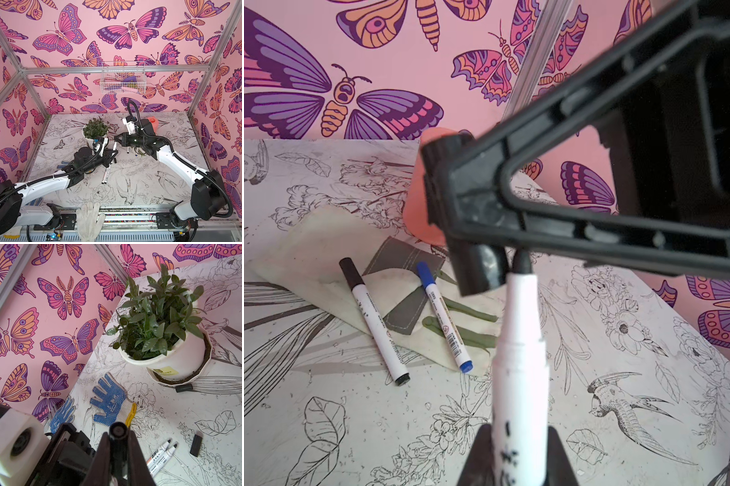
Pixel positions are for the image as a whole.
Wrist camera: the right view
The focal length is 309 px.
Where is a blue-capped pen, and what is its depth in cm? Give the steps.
Pixel: (445, 325)
Endpoints: (419, 262), (468, 371)
Size in pixels = √((468 - 419)² + (371 - 262)²) = 120 px
Actual size ≈ 13.8 cm
Depth = focal length · actual size / size in pixels = 309 · 13.8 / 120 = 35.5 cm
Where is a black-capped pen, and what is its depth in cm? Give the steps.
Pixel: (374, 322)
Endpoints: (343, 258), (404, 383)
Size in pixels = √((404 - 343)² + (383 - 258)²) = 139 px
Actual size ≈ 13.8 cm
Depth = focal length · actual size / size in pixels = 309 · 13.8 / 139 = 30.7 cm
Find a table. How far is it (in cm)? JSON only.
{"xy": [616, 362], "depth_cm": 43.6}
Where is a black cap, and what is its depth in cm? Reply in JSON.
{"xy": [480, 270], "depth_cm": 7.1}
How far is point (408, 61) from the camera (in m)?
0.51
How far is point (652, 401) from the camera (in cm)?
41.4
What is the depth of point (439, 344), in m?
0.33
